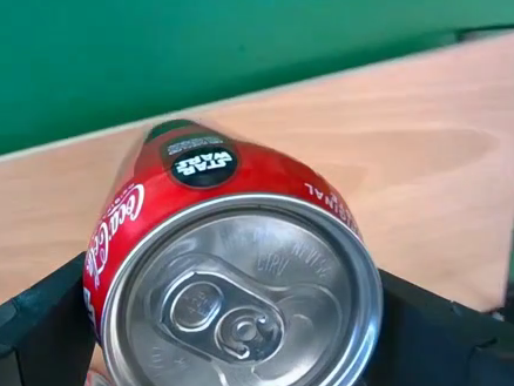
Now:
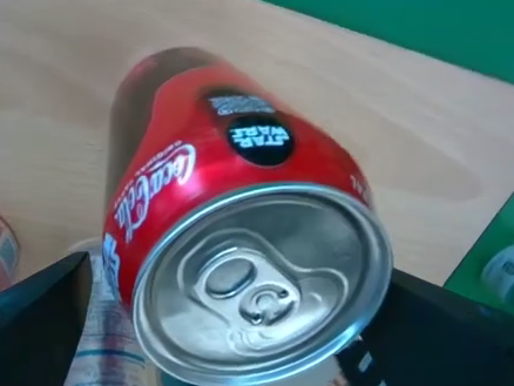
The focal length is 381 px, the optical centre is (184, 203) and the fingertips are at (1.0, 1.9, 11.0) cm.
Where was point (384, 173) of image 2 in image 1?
[385, 174]
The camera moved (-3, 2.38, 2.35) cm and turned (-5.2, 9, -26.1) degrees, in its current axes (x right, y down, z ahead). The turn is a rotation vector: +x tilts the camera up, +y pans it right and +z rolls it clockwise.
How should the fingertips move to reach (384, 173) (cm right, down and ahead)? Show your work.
Match in image 1: (385, 174)
Lens distortion: small
With the camera's turn undone = (385, 174) rotated by (5.2, -9, 26.1) degrees = (316, 216)
Shift in x = 316 - 384 = -68 px
Pixels from centre = 316 - 184 = 132 px
Depth = (focal length * move right - pixels from centre * move ahead) / shift = (381 * (-3) - 132 * 2.35) / (-68) = (-1143 - 310.2) / (-68) = -1453.2 / (-68) = 21.4 cm
Right of the camera = (x - centre x) * depth / focal length = (384 - 184) * 21.4 / 381 = 11.2 cm
Down from the camera = (y - centre y) * depth / focal length = (173 - 203) * 21.4 / 381 = -1.7 cm
Offset = (right, down, depth) - fingertips = (11.2, -1.7, 21.4) - (1.0, 1.9, 11.0) = (10.2, -3.6, 10.4) cm
Between the fingers? no
